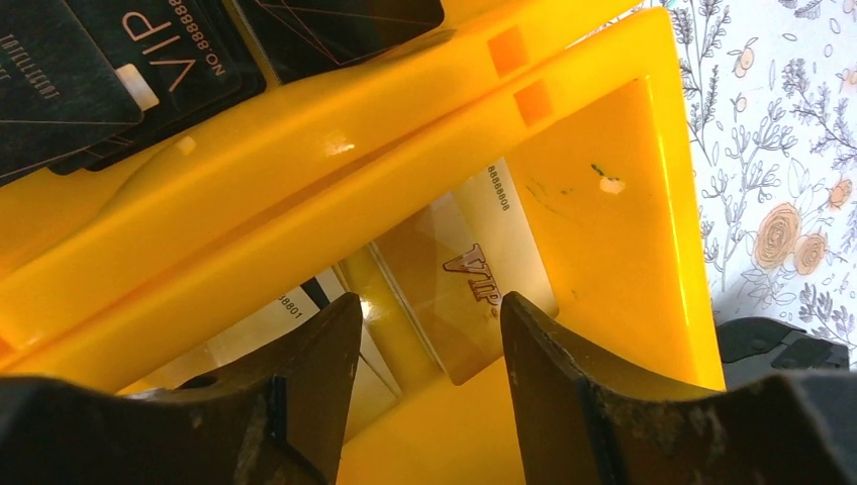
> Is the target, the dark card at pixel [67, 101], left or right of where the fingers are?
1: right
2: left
2
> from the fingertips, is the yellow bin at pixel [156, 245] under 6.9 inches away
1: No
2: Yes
2
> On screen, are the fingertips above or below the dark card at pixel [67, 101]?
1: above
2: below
2
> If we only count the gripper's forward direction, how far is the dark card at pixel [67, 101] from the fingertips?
0.6 inches.
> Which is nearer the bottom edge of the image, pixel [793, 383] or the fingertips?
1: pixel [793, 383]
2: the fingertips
1
